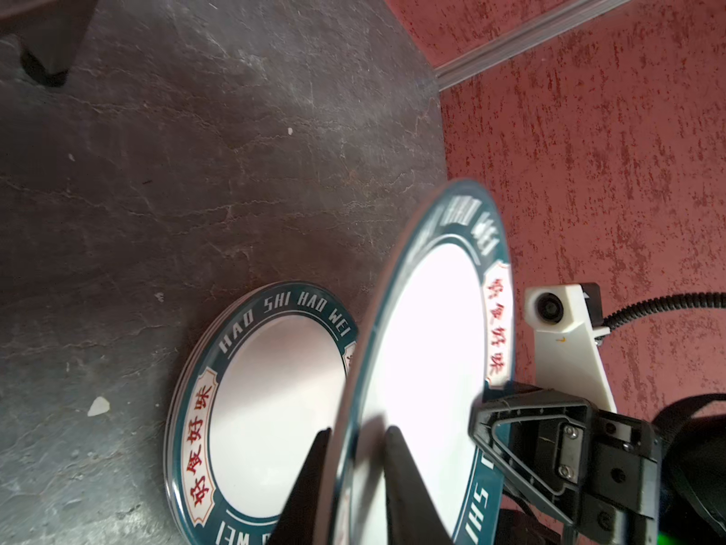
farther from camera: the point at column 116, row 343 than the point at column 213, row 266? Answer yes or no. Answer: No
farther from camera: the point at column 228, row 298 than the point at column 91, row 269? Answer yes or no. Answer: Yes
farther from camera: the point at column 437, row 399 than the point at column 718, row 481? Answer yes or no. Answer: No
is the point at column 17, row 148 closer than 30 cm to the camera
Answer yes or no. Answer: Yes
Taking depth into account, what's the distance between the point at column 228, row 298 and the point at column 213, row 266? Reply in plain English. Answer: I get 2.4 cm.
